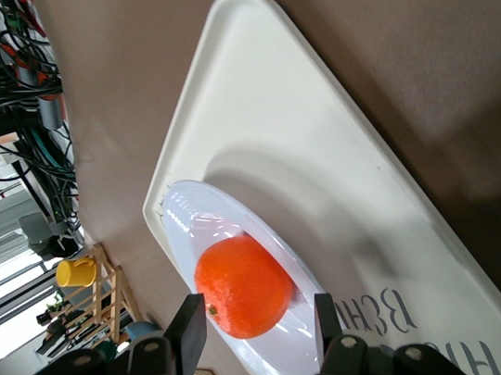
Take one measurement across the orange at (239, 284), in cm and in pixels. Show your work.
True size ≈ 7.3 cm
Endpoints: (207, 248), (275, 324)
Size in the image = √((275 - 207)² + (324 - 248)²) = 102 px
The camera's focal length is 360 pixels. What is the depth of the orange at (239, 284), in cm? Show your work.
Depth = focal length × true size / size in the image = 360 × 7.3 / 102 = 25.8 cm
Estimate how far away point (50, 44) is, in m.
0.445
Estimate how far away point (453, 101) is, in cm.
13.5
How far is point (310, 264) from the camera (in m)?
0.257
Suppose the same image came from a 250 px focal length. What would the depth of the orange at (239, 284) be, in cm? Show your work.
Depth = focal length × true size / size in the image = 250 × 7.3 / 102 = 17.9 cm
